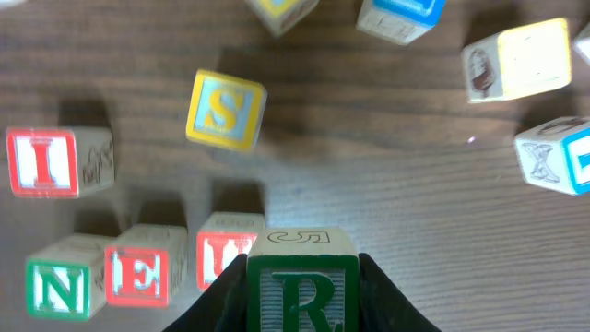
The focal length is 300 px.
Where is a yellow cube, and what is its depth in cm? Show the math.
Pixel: (228, 100)
Edge pixels: (190, 103), (261, 119)
Apparent span = sqrt((261 - 190)^2 + (119 - 103)^2) = 73 px
Real span: about 3.2 cm
Depth = focal length * real span / apparent span = 300 * 3.2 / 73 = 13.2 cm
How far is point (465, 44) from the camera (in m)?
0.16
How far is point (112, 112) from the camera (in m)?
0.16
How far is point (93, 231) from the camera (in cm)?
16.9
